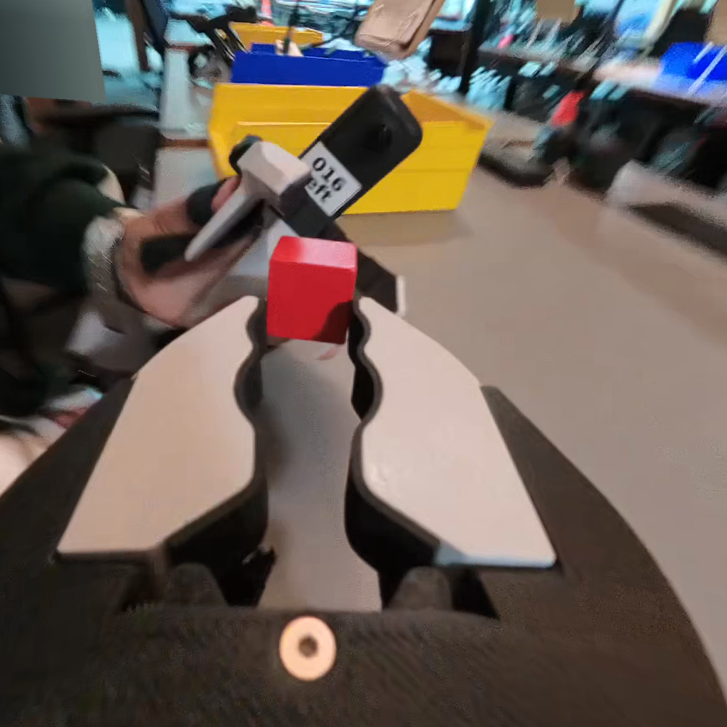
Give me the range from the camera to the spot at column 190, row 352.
0.100 metres
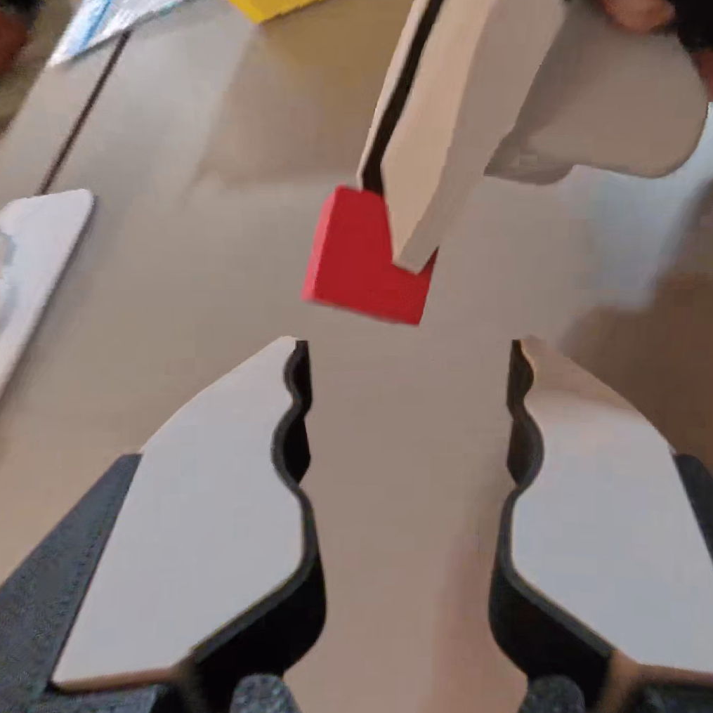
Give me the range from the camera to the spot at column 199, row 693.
0.063 metres
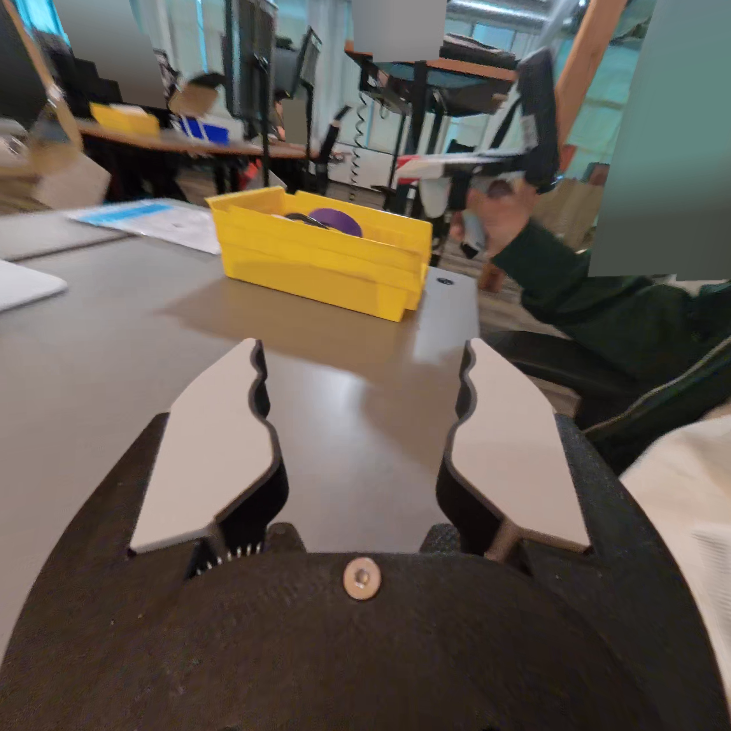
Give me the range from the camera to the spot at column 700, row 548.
0.181 metres
